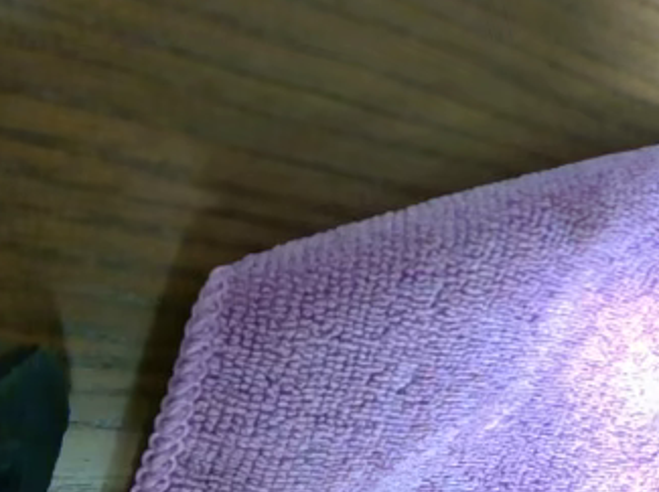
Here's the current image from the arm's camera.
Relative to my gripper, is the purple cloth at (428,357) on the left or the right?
Right.
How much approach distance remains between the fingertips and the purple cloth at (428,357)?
0.014m.
